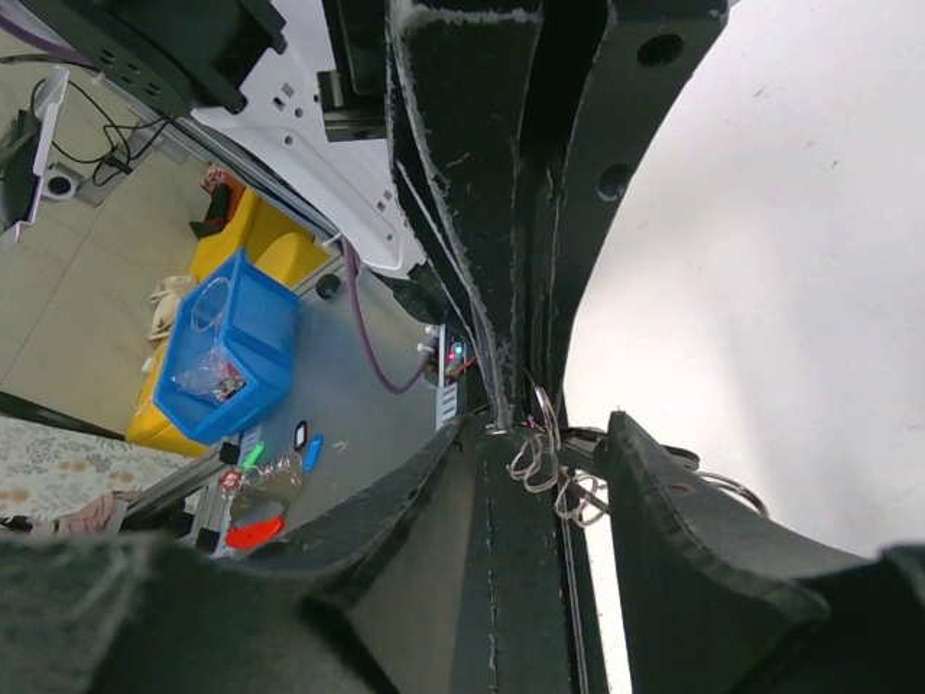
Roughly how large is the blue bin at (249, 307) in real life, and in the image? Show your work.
True size ~ 24.8 cm
Opposite edges: (166, 416), (291, 290)
Size in the image = sqrt((291 - 166)**2 + (416 - 290)**2) = 177 px
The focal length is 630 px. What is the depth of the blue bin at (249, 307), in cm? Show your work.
Depth = focal length * true size / size in the image = 630 * 24.8 / 177 = 88.3 cm
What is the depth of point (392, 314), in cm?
78.5
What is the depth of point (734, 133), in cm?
57.1
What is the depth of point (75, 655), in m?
0.030
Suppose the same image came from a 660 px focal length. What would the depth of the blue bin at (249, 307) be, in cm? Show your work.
Depth = focal length * true size / size in the image = 660 * 24.8 / 177 = 92.5 cm
